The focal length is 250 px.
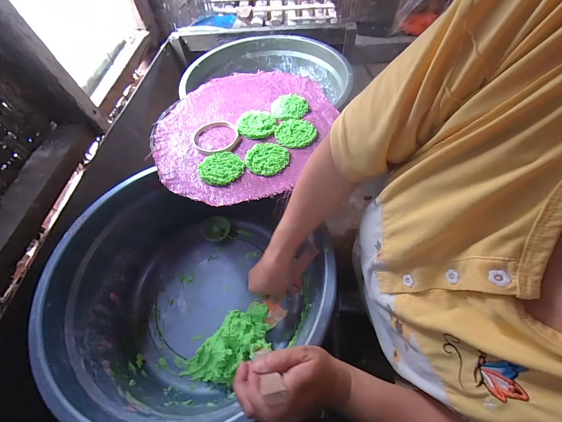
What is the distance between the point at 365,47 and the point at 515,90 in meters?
0.82

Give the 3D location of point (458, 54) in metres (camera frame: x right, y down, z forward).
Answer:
(0.127, -0.111, 0.181)

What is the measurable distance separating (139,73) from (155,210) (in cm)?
65.5

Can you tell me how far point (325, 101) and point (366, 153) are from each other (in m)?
0.31

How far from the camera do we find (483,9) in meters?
0.17

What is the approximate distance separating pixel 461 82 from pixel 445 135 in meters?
0.04

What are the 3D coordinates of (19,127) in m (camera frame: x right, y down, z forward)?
(-0.533, -0.170, 0.518)

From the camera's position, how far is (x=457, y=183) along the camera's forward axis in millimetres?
202

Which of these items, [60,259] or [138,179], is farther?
[138,179]

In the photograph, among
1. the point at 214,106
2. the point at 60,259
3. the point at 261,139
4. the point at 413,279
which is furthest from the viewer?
the point at 214,106

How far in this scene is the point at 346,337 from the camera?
565 mm

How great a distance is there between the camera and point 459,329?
0.682 ft

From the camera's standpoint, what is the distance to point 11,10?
0.41 metres

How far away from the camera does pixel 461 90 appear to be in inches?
7.33

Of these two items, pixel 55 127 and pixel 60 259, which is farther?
pixel 55 127

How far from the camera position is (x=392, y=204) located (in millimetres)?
268

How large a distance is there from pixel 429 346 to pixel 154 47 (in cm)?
106.2

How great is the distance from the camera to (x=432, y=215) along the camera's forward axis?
0.22m

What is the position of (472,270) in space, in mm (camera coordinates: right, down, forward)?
(150, 46, 198)

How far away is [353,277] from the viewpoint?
49.8 cm

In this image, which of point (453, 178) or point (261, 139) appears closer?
point (453, 178)

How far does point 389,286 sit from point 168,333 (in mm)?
411

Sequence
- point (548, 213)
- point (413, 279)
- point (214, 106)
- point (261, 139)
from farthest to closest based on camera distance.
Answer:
point (214, 106)
point (261, 139)
point (413, 279)
point (548, 213)
